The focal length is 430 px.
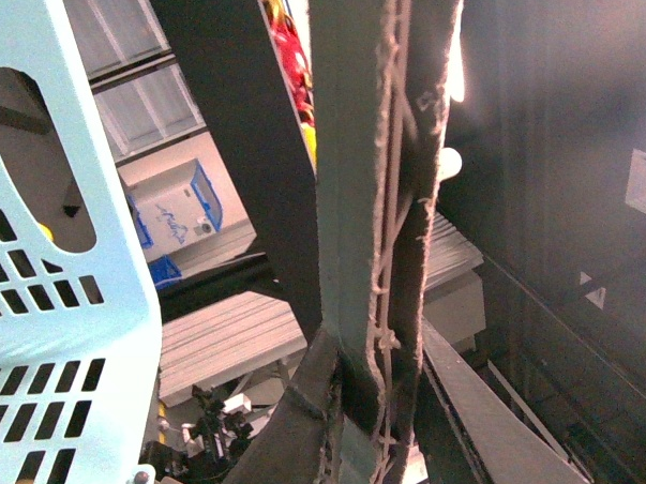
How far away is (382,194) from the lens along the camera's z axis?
0.064 metres

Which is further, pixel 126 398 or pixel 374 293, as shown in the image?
pixel 126 398

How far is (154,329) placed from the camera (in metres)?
0.268

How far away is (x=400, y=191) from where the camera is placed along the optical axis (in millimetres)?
66

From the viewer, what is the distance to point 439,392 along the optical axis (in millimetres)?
76

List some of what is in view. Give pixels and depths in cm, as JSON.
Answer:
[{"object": "basket wall", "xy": [58, 291], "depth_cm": 26.6}]

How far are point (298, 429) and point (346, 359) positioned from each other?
0.054 feet

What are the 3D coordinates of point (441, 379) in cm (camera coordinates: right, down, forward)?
(2.1, 2.4, 7.5)

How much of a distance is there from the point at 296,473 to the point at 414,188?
4.5 cm

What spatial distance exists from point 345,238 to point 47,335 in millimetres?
278

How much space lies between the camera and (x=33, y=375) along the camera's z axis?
26.0 centimetres

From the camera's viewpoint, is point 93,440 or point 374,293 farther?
point 93,440

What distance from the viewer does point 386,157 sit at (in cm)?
6.1

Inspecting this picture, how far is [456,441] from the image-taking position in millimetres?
71

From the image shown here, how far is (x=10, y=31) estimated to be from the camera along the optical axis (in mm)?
188

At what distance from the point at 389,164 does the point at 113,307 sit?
25.8cm

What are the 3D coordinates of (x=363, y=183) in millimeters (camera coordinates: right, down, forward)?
(6, -9, 63)
